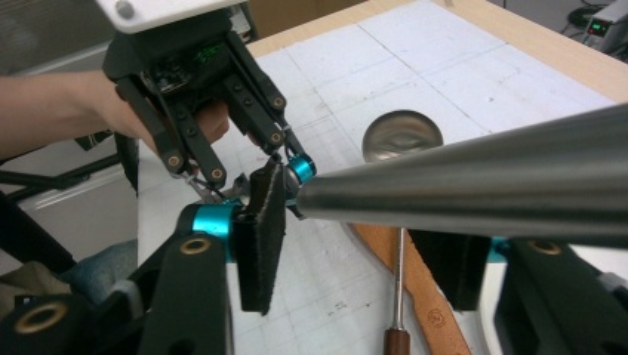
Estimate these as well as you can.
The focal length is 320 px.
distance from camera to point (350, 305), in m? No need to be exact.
It's roughly 0.25 m from the lens.

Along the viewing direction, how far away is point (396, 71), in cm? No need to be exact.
About 43 cm.

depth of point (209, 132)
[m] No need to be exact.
Looks like 0.23 m.

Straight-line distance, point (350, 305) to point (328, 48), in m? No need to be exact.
It comes to 0.39 m.

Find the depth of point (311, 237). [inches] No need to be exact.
Point (311, 237) sits about 11 in away.

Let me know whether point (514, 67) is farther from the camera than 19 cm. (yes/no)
Yes

